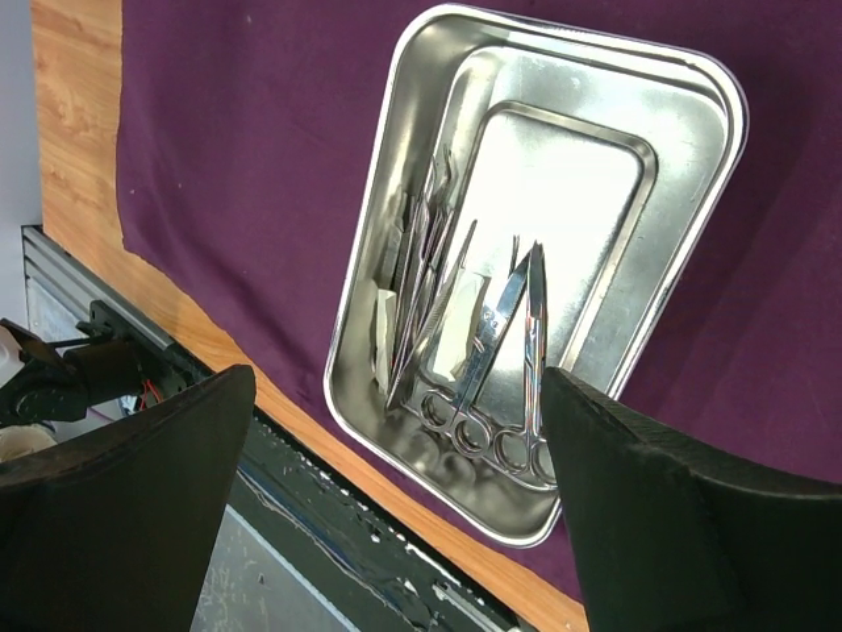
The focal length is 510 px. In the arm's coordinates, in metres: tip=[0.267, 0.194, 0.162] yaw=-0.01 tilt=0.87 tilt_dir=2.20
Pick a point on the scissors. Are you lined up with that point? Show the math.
Scissors: pixel (530, 316)
Spot straight below the gripper: (566, 303)
Error right in the image ≈ -0.019 m
Error up in the image ≈ -0.009 m
Image right, in the arm's axes = (cos(yaw), sin(yaw)) = (cos(-0.01), sin(-0.01)) = (1.000, -0.010)
Image up, in the arm's axes = (-sin(yaw), cos(yaw)) = (0.010, 1.000)
Move = error right · image right + error up · image up = -0.019 · (1.000, -0.010) + (-0.009) · (0.010, 1.000) = (-0.019, -0.009) m
Target = tip + move = (0.267, 0.194) + (-0.019, -0.009) = (0.248, 0.185) m
Length of the move = √((-0.019)² + (-0.009)²) = 0.021 m
Lined up (within 0.02 m)? 0.021 ≥ 0.02, so no
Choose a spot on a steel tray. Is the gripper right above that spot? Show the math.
Steel tray: pixel (567, 184)
Spot straight below the gripper: (566, 303)
Error right in the image ≈ -0.003 m
Error up in the image ≈ 0.060 m
Image right, in the arm's axes = (cos(yaw), sin(yaw)) = (cos(-0.01), sin(-0.01)) = (1.000, -0.010)
Image up, in the arm's axes = (-sin(yaw), cos(yaw)) = (0.010, 1.000)
Move = error right · image right + error up · image up = -0.003 · (1.000, -0.010) + 0.060 · (0.010, 1.000) = (-0.002, 0.060) m
Target = tip + move = (0.267, 0.194) + (-0.002, 0.060) = (0.265, 0.254) m
Length of the move = √((-0.002)² + 0.060²) = 0.060 m
Lined up (within 0.02 m)? 0.060 ≥ 0.02, so no
